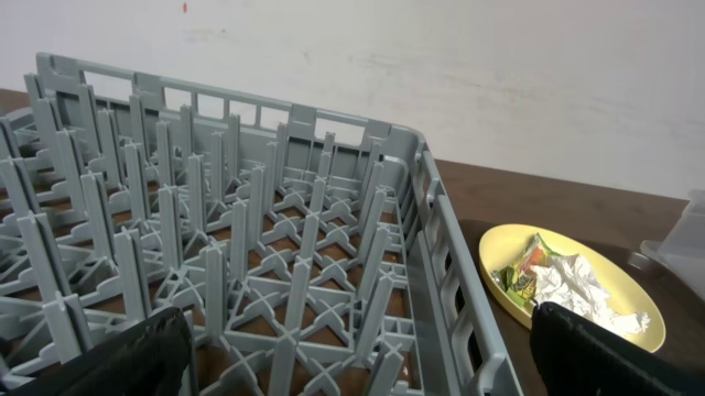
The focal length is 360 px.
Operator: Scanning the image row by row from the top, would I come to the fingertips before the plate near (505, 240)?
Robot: no
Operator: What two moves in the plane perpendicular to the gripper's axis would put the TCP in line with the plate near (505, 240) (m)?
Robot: right 0.179 meters, then down 0.160 meters
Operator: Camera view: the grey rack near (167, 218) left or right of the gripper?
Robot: left
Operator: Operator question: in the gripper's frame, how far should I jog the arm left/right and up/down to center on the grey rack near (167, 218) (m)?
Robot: left 0.139 meters, then down 0.058 meters
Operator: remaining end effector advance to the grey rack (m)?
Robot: 0.161 meters
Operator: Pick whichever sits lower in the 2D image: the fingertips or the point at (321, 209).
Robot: the fingertips
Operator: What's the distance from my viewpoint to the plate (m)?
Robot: 0.426 meters
